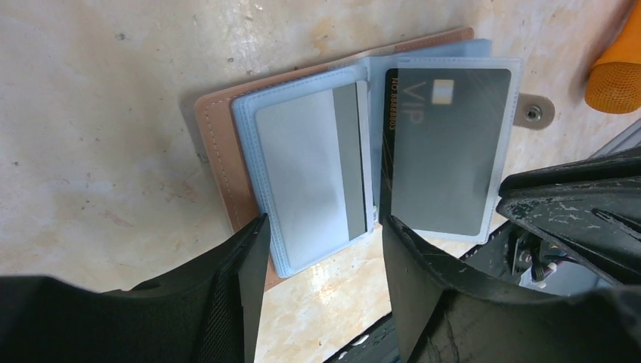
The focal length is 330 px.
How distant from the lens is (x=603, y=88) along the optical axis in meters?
0.279

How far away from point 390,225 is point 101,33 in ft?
0.391

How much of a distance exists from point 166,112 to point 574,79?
0.327 metres

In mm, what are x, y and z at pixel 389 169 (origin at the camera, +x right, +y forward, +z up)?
(34, 173, 7)

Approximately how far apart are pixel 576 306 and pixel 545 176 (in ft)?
0.437

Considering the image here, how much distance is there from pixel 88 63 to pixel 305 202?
0.312 ft

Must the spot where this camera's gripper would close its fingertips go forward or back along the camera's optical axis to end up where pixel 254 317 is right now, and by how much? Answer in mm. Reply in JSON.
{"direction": "back", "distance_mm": 37}

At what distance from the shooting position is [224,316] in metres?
0.080

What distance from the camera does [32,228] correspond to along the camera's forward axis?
0.110 meters

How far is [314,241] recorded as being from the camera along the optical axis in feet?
0.537

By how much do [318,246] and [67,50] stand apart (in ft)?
0.409

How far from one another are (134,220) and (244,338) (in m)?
0.066

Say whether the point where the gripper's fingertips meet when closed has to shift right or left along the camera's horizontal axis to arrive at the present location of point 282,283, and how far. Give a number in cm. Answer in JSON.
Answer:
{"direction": "left", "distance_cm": 2.4}

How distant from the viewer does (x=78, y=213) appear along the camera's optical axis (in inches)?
4.56

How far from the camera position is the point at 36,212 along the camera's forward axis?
0.357 ft

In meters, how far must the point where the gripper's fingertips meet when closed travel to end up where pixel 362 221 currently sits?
0.036

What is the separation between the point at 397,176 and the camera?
0.570ft

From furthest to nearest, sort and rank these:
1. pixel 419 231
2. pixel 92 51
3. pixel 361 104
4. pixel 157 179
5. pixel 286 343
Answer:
pixel 286 343
pixel 419 231
pixel 361 104
pixel 157 179
pixel 92 51

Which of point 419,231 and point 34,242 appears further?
point 419,231

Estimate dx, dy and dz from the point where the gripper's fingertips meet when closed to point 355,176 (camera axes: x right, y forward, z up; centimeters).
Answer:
(1.5, 1.6, 2.2)

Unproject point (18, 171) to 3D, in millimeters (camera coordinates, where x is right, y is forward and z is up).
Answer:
(-97, 102, 3)

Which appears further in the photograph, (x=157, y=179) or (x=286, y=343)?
(x=286, y=343)

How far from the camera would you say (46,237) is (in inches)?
4.45

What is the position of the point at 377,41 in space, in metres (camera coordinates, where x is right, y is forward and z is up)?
(0.025, 0.158, 0.068)

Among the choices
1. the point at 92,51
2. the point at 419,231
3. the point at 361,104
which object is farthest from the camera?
the point at 419,231

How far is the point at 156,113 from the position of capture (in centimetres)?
11.8

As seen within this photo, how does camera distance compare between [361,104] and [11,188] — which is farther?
[361,104]
